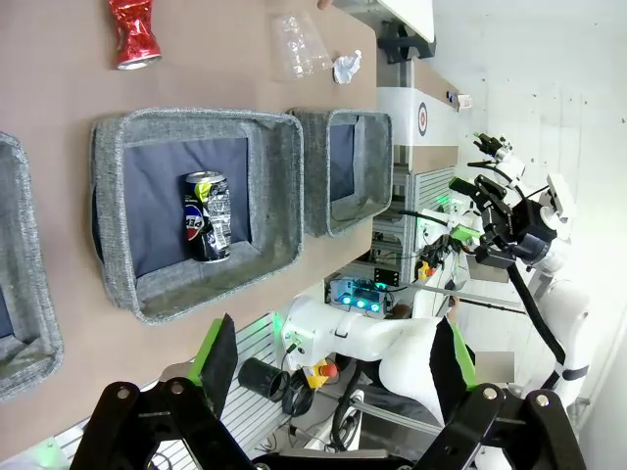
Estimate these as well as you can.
**Question:** Next: the point at (584, 207) or the point at (127, 197), which is closer to the camera?
[A] the point at (127, 197)
[B] the point at (584, 207)
**Answer:** A

**Question:** How far into the scene is the point at (524, 88), counting from the camera?
[A] 52 centimetres
[B] 249 centimetres
[C] 24 centimetres
[D] 113 centimetres
**Answer:** B

**Question:** What's the depth to the point at (559, 419)?
[A] 8 centimetres
[B] 4 centimetres
**Answer:** A

**Question:** Seen from the camera, which is farther off, the point at (186, 30) or the point at (516, 59)?
[A] the point at (516, 59)
[B] the point at (186, 30)
**Answer:** A

